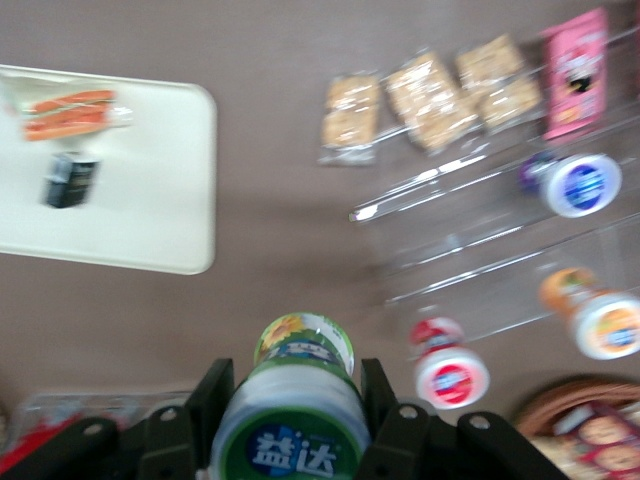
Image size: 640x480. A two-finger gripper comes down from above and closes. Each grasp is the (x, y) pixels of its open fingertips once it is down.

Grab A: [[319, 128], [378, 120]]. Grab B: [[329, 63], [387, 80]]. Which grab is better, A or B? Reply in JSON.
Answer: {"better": "A", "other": "slips"}

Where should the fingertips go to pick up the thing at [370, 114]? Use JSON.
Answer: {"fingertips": [[318, 115], [381, 122]]}

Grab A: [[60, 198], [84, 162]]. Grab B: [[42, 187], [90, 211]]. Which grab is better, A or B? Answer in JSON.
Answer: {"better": "B", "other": "finger_hits_object"}

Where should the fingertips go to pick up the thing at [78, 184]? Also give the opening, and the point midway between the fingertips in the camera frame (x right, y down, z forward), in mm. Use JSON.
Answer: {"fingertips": [[48, 163], [97, 193]], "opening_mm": 74, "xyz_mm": [-343, -85, 521]}

